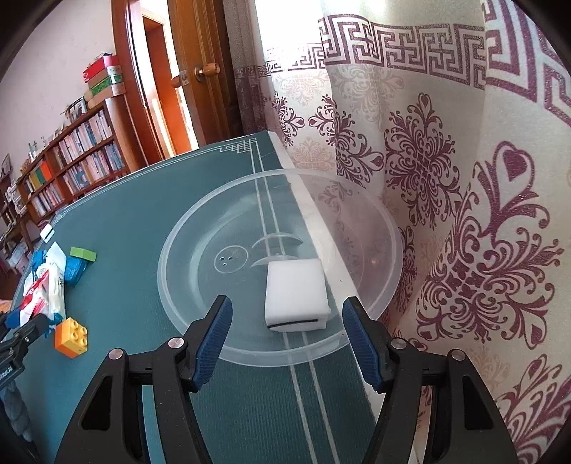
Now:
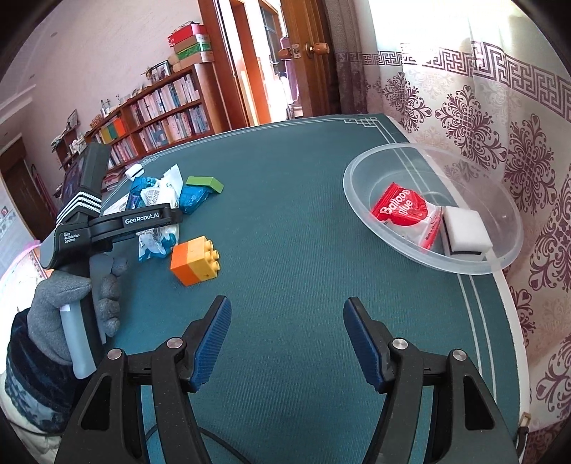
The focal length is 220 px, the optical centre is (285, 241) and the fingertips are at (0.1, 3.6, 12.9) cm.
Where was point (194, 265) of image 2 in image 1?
[67, 344]
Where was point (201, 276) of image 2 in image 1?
[77, 351]
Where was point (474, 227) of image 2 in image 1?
[306, 287]
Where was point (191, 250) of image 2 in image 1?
[63, 331]
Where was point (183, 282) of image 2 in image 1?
[68, 356]
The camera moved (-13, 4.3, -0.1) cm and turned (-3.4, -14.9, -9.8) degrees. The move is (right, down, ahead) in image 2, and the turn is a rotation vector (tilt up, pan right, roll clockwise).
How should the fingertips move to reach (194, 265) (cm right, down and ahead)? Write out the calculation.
Same point in image 1: (67, 344)
Lens distortion: too large to triangulate
Depth ≈ 19.5 cm
Right of the camera ≈ -8.6 cm
Down from the camera ≈ 2.2 cm
From the fingertips = (right, down, depth) - fingertips = (-8.6, 2.2, 19.5) - (0.1, 3.6, 12.9) = (-8.7, -1.4, 6.6) cm
Would the fingertips close on that exact spot? no
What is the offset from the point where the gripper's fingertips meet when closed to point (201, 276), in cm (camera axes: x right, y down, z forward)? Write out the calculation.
Same point in image 1: (77, 351)
Lens distortion: too large to triangulate
Depth ≈ 20.7 cm
Right of the camera ≈ -8.5 cm
Down from the camera ≈ 3.4 cm
From the fingertips = (right, down, depth) - fingertips = (-8.5, 3.4, 20.7) - (0.1, 3.6, 12.9) = (-8.6, -0.2, 7.8) cm
Would the fingertips close on that exact spot? no
